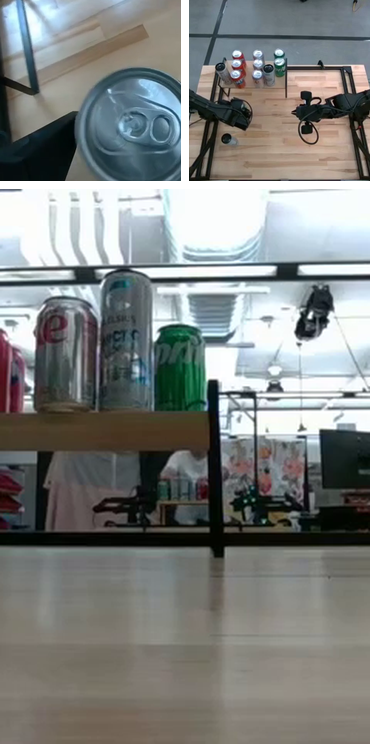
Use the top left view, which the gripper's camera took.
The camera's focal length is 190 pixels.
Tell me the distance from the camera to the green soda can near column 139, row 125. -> approximately 3.1 inches
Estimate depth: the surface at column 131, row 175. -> approximately 3.0 inches
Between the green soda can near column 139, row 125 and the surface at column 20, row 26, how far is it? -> approximately 10.5 inches
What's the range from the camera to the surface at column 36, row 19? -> approximately 11.4 inches
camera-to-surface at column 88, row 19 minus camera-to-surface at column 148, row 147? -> approximately 7.2 inches
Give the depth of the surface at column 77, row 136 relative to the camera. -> approximately 3.5 inches
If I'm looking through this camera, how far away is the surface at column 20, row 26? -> approximately 11.5 inches
